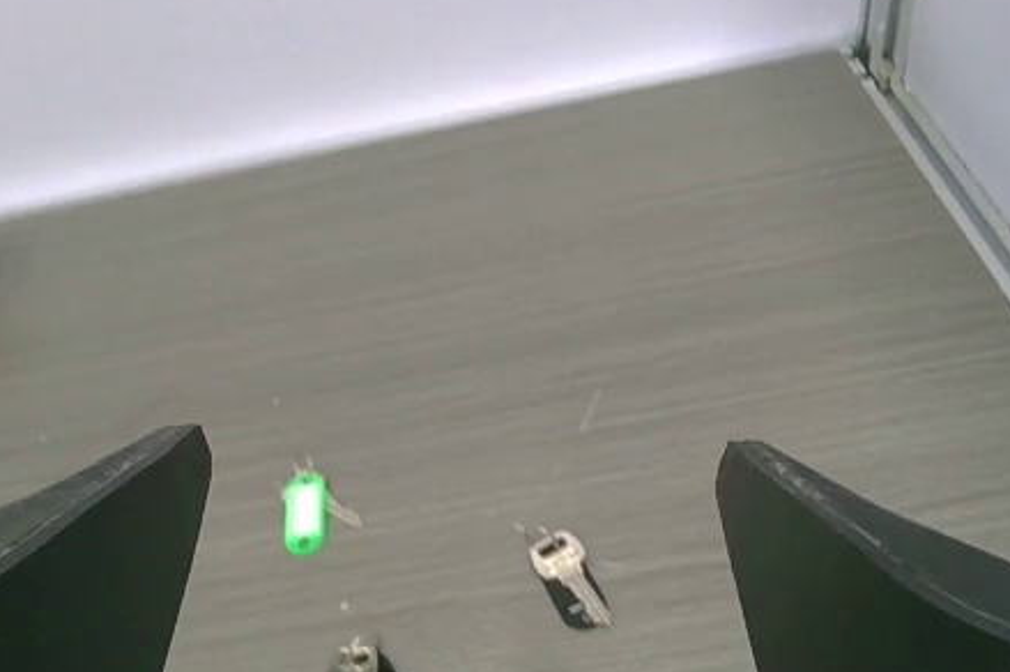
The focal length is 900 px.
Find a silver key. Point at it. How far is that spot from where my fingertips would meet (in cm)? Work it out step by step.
Where the fingertips would meet: at (455, 460), depth: about 14.9 cm
Silver key: at (557, 558), depth: about 42.7 cm
Ahead = object depth - fingertip depth = 42.7 - 14.9 = 27.8 cm
Right of the fingertips: about 4.3 cm
Down from the fingertips: about 8.0 cm
Straight-line distance = sqrt(ahead^2 + right^2 + down^2) = sqrt(27.8^2 + 4.3^2 + 8.0^2) = 29.2 cm
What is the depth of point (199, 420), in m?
0.544
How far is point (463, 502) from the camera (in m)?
0.466
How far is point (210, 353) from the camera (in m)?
0.583
